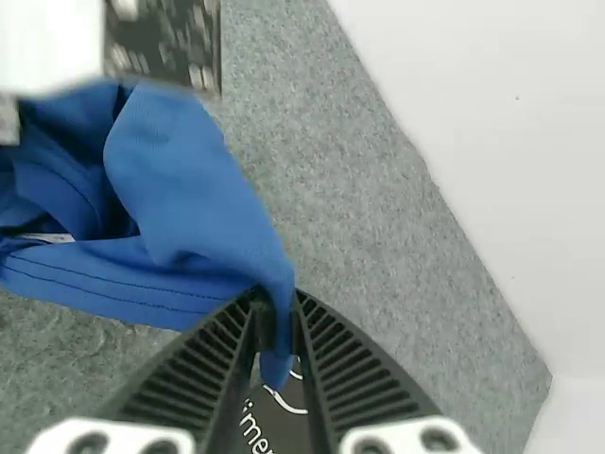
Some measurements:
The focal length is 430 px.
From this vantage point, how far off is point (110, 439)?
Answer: 7.1 cm
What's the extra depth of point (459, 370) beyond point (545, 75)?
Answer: 11.8 cm
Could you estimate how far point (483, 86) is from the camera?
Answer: 43.1 cm
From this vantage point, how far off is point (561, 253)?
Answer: 50.3 cm
